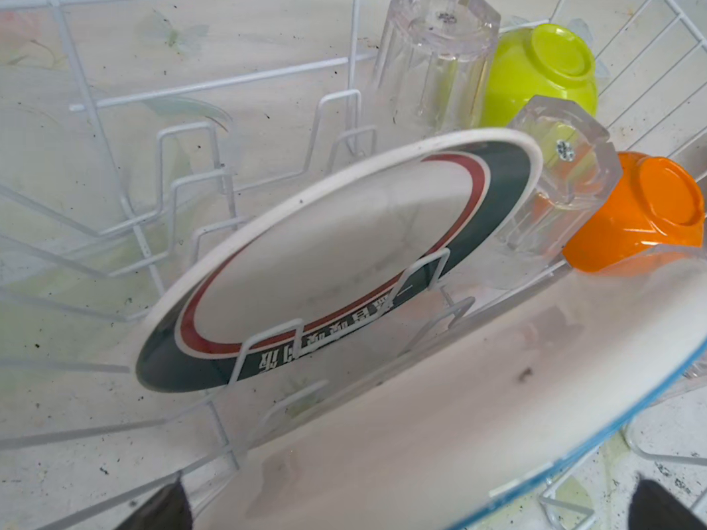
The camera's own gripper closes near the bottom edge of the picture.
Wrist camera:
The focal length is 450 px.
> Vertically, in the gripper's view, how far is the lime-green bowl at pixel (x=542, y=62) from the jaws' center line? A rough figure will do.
6 cm up.
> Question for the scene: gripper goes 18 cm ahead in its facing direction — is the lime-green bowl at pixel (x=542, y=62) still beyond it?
Yes.
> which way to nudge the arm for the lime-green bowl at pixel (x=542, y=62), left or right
Right.
